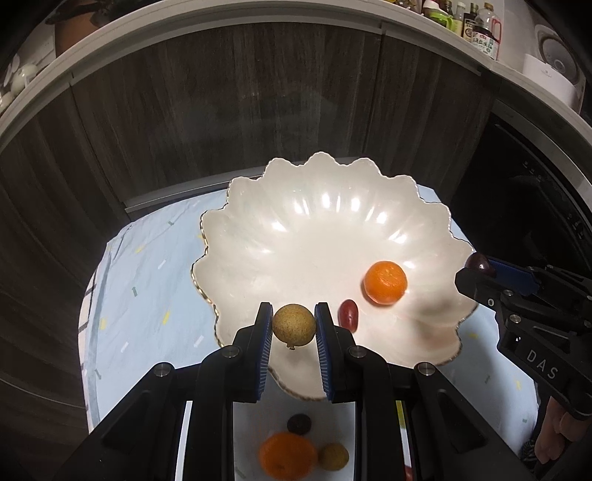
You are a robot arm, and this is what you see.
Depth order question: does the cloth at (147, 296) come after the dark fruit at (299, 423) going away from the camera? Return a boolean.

true

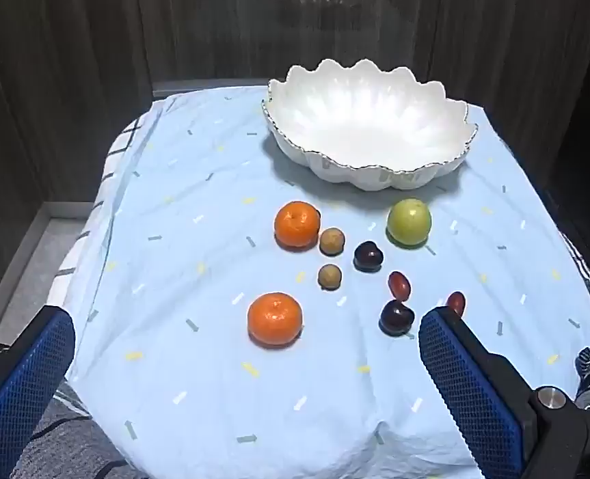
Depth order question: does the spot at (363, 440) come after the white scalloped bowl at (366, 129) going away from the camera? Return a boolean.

false

